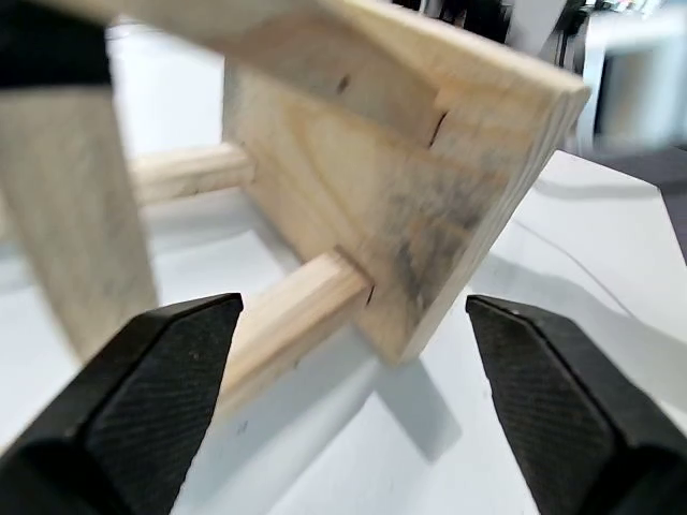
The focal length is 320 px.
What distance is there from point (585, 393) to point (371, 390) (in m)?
0.130

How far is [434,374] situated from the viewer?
18.7cm

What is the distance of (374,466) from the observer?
0.149 meters

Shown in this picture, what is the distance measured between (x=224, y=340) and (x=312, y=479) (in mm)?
90

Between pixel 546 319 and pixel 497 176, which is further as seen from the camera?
pixel 497 176

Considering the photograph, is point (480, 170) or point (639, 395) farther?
point (480, 170)

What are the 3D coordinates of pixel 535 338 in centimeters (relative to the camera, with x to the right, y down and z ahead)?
(3.7, 1.2, 6.5)

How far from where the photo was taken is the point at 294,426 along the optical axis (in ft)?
0.510

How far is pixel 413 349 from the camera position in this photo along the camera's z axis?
183mm

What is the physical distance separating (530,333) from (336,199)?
0.445 ft

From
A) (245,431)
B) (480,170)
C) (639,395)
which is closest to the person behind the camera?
(639,395)

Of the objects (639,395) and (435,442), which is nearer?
(639,395)

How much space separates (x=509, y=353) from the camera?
0.248ft

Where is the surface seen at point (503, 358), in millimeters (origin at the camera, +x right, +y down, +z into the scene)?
(37, 19, 78)

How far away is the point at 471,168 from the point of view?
0.114 metres

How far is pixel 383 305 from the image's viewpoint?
177 mm

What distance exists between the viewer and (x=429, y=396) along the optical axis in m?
0.178

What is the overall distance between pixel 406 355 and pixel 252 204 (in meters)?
0.176

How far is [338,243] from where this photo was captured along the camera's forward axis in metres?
0.191

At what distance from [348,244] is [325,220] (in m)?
0.024

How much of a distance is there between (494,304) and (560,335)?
0.021m

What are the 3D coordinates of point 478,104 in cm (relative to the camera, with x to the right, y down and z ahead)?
(4.2, -5.8, 10.7)

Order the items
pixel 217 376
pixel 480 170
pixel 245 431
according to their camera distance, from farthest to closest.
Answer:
pixel 245 431 → pixel 480 170 → pixel 217 376
